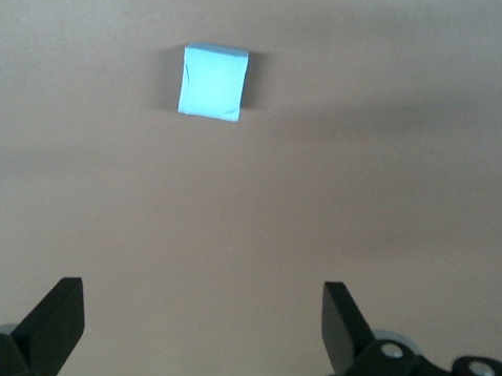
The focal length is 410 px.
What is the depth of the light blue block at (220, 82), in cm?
38.3
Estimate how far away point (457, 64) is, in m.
0.424
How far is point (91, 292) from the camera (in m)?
0.525
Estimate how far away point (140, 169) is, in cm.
46.9
